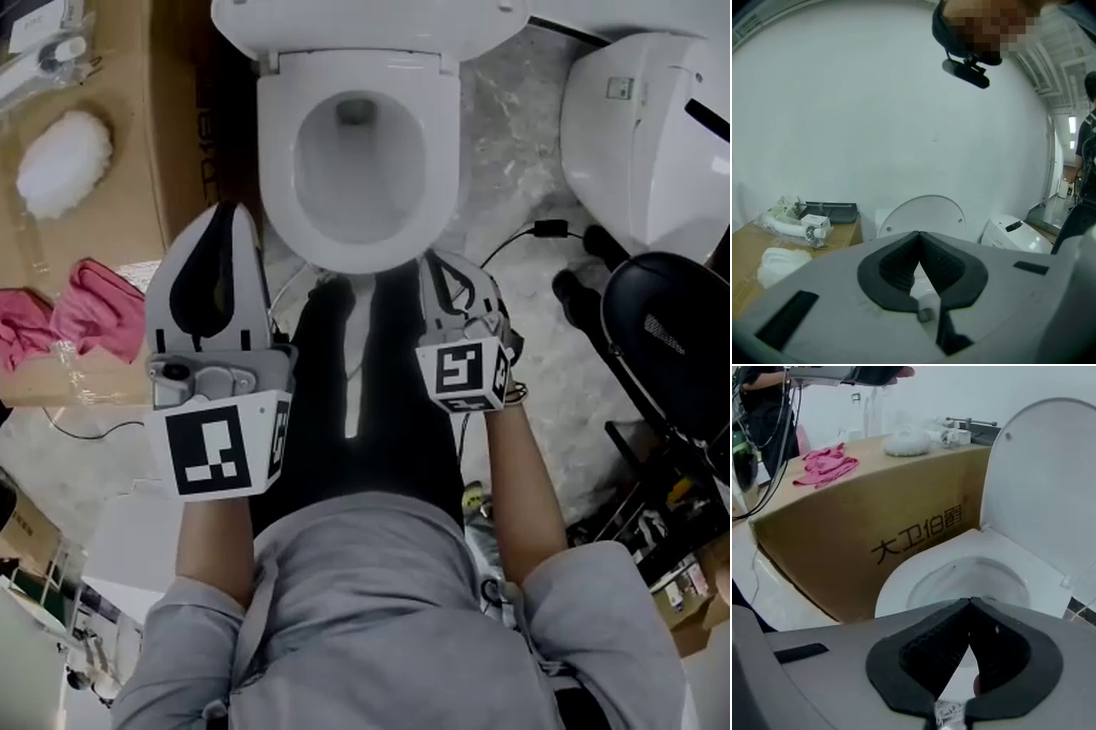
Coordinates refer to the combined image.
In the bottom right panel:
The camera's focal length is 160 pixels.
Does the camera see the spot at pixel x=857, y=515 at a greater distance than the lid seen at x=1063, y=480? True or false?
True.
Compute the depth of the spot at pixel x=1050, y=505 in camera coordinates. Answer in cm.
Roughly 26.7 cm from the viewpoint.
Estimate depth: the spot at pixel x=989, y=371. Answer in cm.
Depth: 35.6 cm.
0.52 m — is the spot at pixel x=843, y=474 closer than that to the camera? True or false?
True.
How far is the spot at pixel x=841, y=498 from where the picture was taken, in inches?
13.5 in.
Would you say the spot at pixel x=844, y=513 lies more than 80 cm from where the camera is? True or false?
False.
